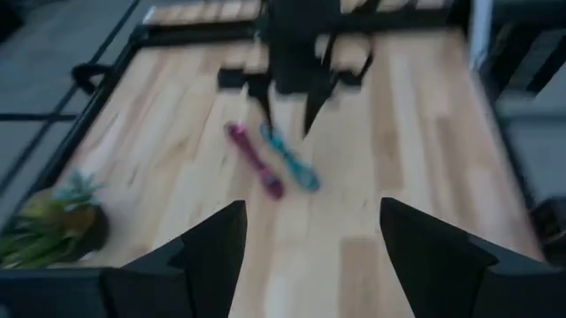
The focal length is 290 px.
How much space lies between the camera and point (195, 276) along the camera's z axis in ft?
0.200

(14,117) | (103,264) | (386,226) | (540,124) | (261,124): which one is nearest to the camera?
(386,226)

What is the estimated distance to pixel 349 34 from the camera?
618mm

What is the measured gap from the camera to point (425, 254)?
3.01 inches

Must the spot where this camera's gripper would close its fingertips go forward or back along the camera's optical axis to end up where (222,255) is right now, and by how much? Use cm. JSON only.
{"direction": "back", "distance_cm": 3.2}

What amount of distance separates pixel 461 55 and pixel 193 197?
557 millimetres

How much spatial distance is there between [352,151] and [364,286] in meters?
0.200

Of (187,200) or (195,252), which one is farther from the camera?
(187,200)

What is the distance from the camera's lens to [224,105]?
55.2cm

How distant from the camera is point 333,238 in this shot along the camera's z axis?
1.268ft

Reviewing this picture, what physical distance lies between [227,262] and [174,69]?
64.5 centimetres

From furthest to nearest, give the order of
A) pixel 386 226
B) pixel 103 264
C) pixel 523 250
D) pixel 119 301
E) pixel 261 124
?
pixel 261 124 → pixel 103 264 → pixel 523 250 → pixel 386 226 → pixel 119 301

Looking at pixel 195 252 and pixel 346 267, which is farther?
pixel 346 267

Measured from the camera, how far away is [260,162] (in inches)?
17.93

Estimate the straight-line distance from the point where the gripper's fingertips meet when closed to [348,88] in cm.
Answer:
28.6

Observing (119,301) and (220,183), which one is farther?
(220,183)

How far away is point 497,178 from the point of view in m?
0.400

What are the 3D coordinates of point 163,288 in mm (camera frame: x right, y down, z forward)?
(-21, 22, 48)

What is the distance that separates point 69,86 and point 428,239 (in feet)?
8.823

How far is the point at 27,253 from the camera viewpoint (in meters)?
0.317

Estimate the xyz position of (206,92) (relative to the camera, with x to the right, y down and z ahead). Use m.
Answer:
(-0.161, -0.141, 0.580)

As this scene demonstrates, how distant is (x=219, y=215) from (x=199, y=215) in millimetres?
365

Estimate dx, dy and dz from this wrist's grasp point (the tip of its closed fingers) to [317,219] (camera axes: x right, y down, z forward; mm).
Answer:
(34, 62, 294)

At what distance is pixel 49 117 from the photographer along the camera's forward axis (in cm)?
197.3

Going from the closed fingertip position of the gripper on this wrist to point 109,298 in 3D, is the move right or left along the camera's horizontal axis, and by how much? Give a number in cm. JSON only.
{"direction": "left", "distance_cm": 3.3}

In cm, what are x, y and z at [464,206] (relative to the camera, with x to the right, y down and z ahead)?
(24.3, 6.1, 38.6)

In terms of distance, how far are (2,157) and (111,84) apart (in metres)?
1.885
